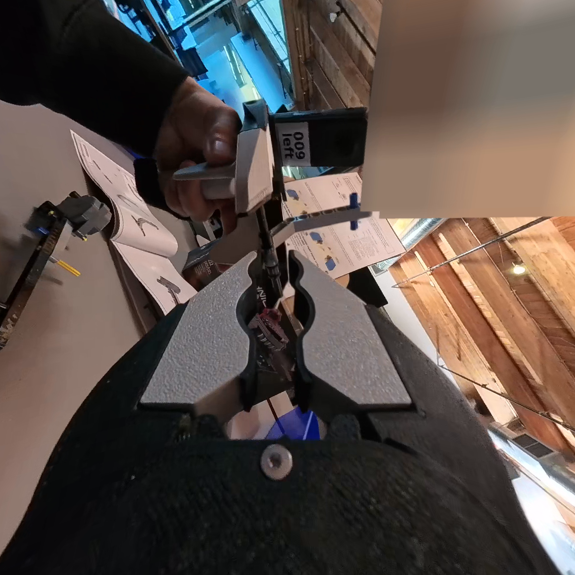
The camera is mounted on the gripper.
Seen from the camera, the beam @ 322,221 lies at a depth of 0.163 m.
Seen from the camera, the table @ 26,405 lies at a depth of 0.169 m.
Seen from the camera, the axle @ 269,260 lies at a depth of 0.150 m.
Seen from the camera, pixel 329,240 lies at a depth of 0.665 m.
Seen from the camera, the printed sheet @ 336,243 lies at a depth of 0.668 m.
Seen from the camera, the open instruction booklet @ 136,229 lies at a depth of 0.348 m.
